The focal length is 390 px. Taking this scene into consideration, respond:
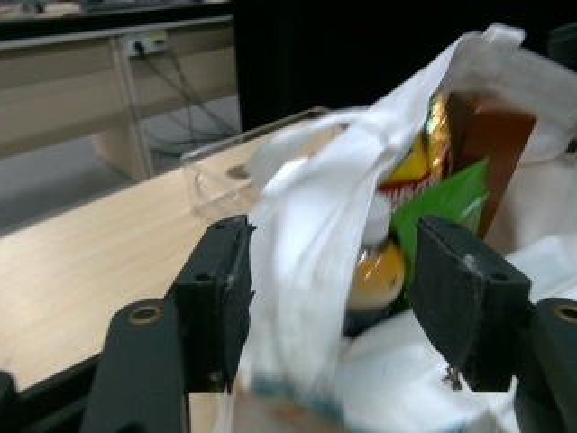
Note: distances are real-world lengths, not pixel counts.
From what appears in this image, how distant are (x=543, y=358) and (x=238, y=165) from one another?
60.1cm

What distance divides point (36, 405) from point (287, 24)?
1.53m

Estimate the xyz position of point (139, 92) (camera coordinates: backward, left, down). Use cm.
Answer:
(-164.6, 61.8, -51.4)

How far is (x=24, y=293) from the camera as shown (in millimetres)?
406

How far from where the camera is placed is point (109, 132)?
1.92m

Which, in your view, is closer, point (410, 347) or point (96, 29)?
point (410, 347)

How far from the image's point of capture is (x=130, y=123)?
5.537ft

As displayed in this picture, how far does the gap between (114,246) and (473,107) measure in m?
0.40

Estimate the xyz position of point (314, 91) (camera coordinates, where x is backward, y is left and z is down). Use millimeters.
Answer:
(-1584, -107, -507)

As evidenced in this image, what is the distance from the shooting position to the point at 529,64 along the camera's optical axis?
30.2 centimetres

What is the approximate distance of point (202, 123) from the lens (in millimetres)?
2294

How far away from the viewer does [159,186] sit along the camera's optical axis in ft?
1.92

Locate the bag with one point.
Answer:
(316,224)

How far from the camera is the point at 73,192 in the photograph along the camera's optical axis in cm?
185.5

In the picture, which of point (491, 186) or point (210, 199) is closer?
point (491, 186)

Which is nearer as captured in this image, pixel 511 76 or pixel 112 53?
pixel 511 76

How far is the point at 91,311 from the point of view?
38.3 centimetres

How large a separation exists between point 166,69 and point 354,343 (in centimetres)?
169.0
